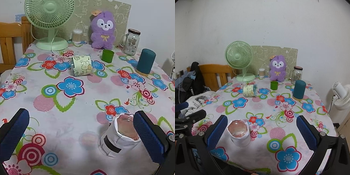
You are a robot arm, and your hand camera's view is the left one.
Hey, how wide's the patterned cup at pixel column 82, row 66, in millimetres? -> 69
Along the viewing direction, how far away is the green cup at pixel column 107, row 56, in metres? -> 0.528
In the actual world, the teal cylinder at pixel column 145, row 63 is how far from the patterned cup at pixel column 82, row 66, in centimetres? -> 27.3
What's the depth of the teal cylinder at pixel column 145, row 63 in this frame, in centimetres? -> 46.7
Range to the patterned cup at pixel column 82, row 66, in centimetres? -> 40.1
